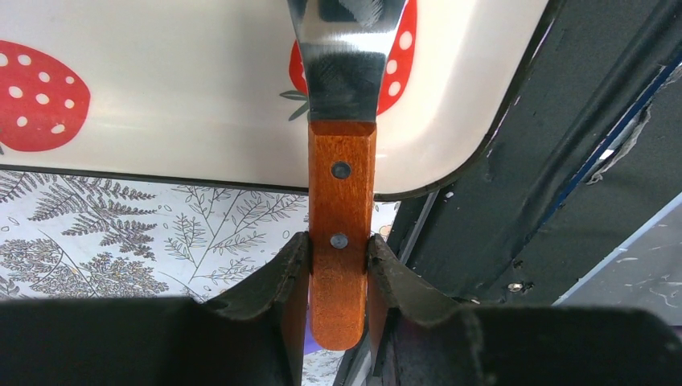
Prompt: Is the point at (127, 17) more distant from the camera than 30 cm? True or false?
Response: false

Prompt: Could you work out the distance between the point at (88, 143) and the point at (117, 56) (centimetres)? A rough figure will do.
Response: 5 cm

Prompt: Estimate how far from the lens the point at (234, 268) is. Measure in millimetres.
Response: 236 mm

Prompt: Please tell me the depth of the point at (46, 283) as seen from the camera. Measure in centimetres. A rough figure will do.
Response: 25 cm

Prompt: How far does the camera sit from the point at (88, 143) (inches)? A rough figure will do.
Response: 6 in

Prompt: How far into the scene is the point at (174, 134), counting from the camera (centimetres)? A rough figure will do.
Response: 15 cm

